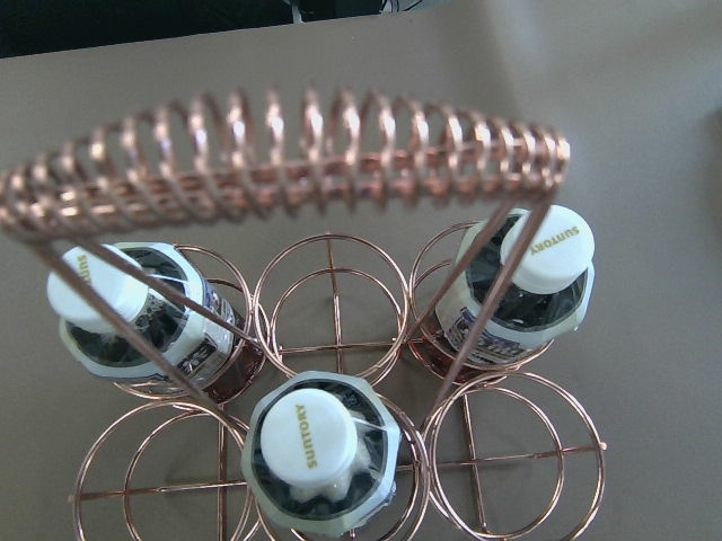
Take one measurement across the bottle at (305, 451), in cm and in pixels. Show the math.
Real size ≈ 5.1 cm
Edges: (246, 445), (395, 462)
Size in pixels = √((395 - 246)² + (462 - 445)²) = 150 px
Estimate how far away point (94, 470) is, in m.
0.36
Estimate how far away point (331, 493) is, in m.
0.17
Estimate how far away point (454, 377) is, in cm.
22.8
